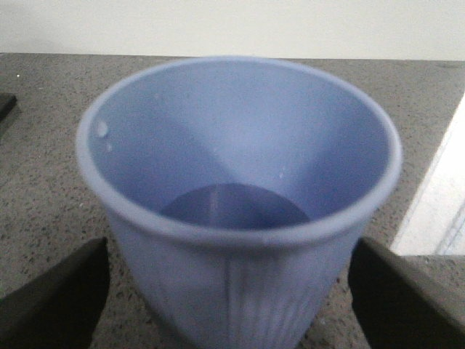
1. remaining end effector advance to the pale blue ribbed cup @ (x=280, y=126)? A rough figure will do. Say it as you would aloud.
One inch
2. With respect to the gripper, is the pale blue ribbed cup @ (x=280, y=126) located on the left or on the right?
Right
